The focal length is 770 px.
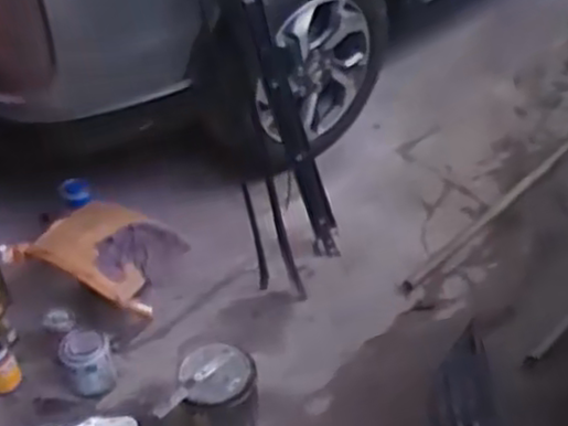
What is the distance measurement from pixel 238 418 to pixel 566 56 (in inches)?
72.66

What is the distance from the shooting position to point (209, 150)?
2.084m

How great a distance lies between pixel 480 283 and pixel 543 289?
149 millimetres

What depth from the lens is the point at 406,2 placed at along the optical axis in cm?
220.3

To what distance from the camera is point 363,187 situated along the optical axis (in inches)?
83.63

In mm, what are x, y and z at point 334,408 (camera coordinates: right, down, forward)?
(111, 429, 1683)

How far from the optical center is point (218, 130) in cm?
203.4

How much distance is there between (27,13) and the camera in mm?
1567

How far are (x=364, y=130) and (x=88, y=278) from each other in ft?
3.141

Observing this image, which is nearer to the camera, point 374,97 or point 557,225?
point 557,225

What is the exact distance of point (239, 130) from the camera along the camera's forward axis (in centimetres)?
203.8

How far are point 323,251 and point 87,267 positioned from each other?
610mm

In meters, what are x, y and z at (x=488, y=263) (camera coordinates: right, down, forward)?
(0.515, 0.127, 1.923)

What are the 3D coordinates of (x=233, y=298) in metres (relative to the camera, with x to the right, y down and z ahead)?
(-0.125, 0.211, 1.898)

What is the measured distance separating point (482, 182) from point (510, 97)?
43.6 centimetres

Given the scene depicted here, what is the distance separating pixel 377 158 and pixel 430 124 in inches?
8.31

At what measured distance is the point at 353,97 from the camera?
222.3cm

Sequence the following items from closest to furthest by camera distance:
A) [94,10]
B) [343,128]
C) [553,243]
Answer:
1. [94,10]
2. [553,243]
3. [343,128]

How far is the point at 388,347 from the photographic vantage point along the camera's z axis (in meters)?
1.800

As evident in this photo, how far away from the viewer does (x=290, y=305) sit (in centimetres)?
188.1

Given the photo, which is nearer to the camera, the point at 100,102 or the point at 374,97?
the point at 100,102

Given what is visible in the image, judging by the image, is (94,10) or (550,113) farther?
(550,113)

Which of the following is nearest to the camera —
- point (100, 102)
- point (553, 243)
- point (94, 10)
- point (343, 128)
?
point (94, 10)
